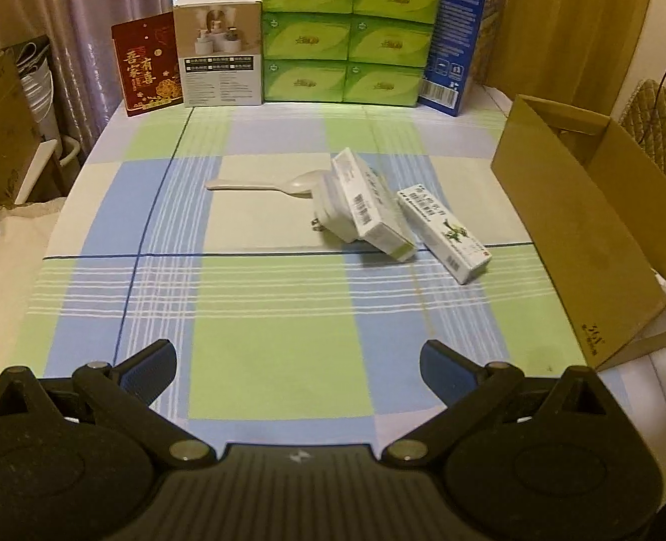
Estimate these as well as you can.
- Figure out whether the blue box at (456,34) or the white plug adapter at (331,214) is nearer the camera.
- The white plug adapter is closest.
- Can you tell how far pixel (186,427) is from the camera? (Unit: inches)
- 10.2 inches or so.
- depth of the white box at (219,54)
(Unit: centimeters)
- 47.6 centimeters.
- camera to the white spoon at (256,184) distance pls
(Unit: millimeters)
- Somewhere near 432 millimeters.
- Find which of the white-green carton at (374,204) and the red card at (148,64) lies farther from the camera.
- That's the red card.
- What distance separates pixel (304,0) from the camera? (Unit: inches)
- 16.8 inches, roughly.
